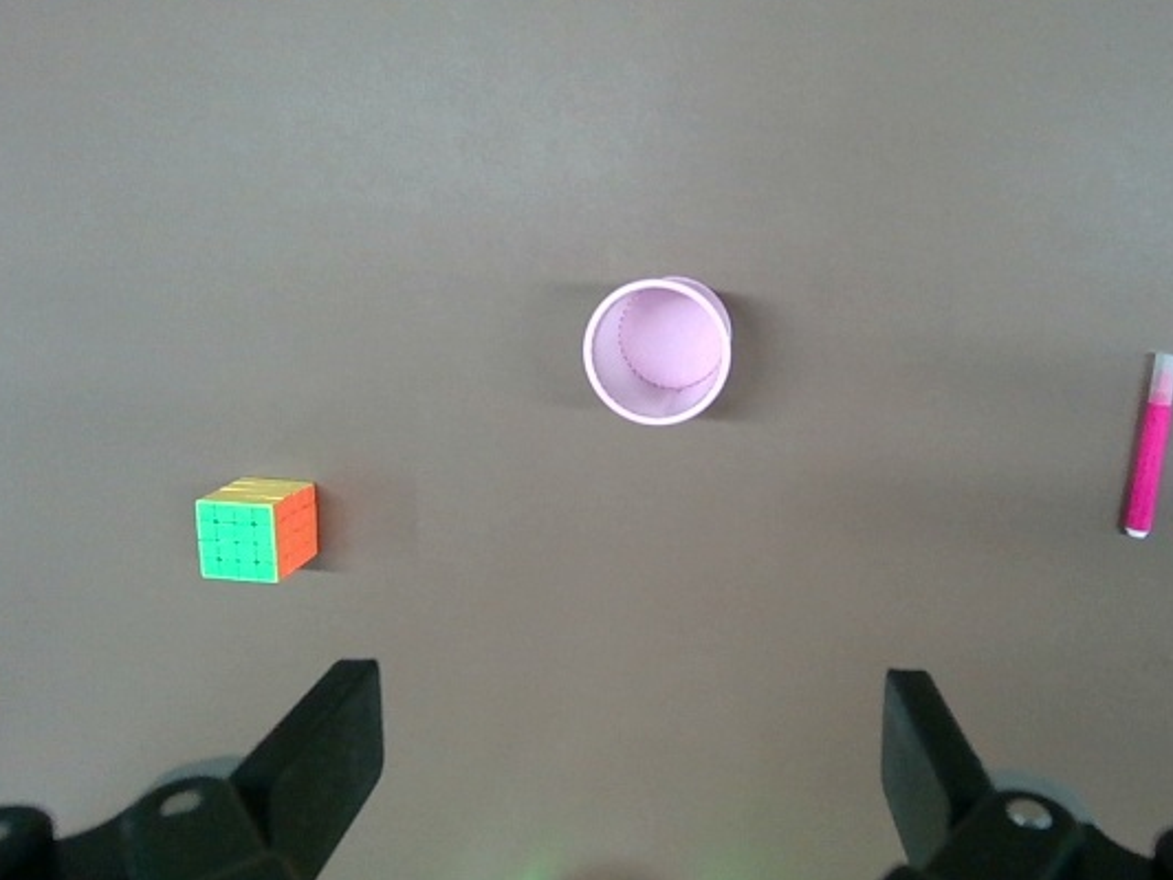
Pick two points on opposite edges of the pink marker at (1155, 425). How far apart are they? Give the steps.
Real span ≈ 12.9 cm
Edges: (1135, 535), (1169, 356)
Span in pixels = √((1169 - 1135)² + (535 - 356)²) = 182 px
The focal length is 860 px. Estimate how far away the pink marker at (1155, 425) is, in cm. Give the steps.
Depth = focal length × real span / span in pixels = 860 × 12.9 / 182 = 61.0 cm
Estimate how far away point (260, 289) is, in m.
0.64
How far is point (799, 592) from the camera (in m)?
0.64
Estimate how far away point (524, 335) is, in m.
0.63
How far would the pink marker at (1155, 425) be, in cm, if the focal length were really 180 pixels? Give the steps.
Depth = focal length × real span / span in pixels = 180 × 12.9 / 182 = 12.8 cm
